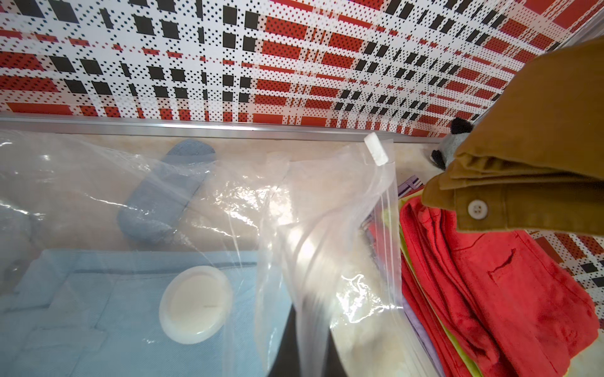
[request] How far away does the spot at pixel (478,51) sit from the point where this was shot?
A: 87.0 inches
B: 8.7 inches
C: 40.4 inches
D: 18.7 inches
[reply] D
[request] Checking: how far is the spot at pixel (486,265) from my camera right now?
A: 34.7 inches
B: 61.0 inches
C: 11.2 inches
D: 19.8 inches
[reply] C
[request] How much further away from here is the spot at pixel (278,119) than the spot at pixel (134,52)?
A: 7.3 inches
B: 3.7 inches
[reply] A
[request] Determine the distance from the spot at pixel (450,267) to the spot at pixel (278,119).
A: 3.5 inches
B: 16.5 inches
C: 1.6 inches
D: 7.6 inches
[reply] B
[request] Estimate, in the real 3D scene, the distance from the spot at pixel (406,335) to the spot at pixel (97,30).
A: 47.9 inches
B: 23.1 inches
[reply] B
